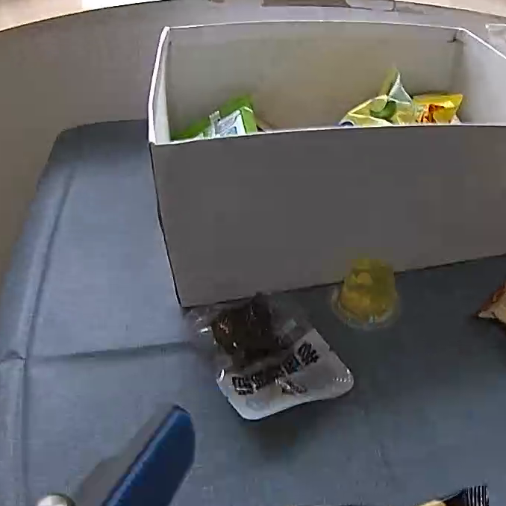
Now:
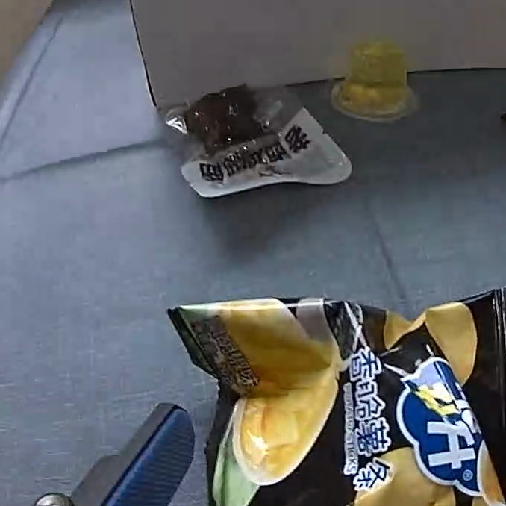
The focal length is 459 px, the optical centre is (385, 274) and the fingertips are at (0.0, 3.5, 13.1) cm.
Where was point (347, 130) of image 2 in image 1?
[347, 339]
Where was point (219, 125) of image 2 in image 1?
[244, 340]
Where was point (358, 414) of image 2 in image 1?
out of view
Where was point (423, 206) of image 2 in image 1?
[411, 411]
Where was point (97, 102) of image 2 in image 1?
[124, 287]
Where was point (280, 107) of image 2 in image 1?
[293, 325]
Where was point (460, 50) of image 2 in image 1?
[437, 248]
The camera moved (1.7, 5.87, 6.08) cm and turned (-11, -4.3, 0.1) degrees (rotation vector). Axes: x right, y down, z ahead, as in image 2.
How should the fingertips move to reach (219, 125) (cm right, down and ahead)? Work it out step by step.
In image 1: (244, 340)
Lens distortion: too large to triangulate
Depth by eye ≈ 19.8 cm
Right of the camera ≈ -7.8 cm
Down from the camera ≈ -7.1 cm
From the fingertips = (right, down, depth) − fingertips = (-7.8, -7.1, 19.8) − (0.0, 3.5, 13.1) = (-7.8, -10.6, 6.7) cm
Would the fingertips close on that exact spot? no
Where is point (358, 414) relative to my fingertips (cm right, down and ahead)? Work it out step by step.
In image 1: out of view, so can't triangulate
Depth by eye ≈ 11.1 cm
Right of the camera = (x − centre x) × depth / focal length = (358 − 385) × 11.1 / 459 = -0.7 cm
Down from the camera = (y − centre y) × depth / focal length = (414 − 274) × 11.1 / 459 = 3.4 cm
From the fingertips = (right, down, depth) − fingertips = (-0.7, 3.4, 11.1) − (0.0, 3.5, 13.1) = (-0.7, -0.1, -2.0) cm
Would the fingertips close on that exact spot? yes
